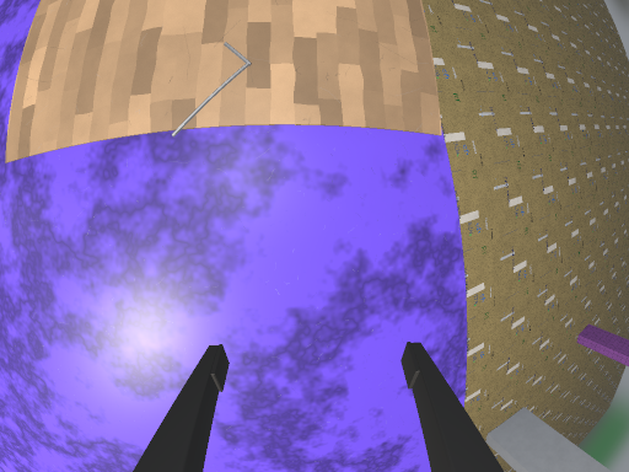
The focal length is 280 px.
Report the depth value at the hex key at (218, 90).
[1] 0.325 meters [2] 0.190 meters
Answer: 2
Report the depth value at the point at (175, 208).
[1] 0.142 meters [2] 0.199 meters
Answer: 2
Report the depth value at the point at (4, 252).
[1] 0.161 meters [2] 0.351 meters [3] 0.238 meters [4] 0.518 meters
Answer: 1
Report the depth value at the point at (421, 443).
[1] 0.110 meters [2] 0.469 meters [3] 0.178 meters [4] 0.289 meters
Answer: 4
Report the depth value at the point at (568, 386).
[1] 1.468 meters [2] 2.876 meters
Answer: 1
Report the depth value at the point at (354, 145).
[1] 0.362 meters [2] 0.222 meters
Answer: 2
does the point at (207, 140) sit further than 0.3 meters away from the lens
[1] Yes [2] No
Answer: 2
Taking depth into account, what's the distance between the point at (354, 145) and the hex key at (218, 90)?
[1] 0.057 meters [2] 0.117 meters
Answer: 2
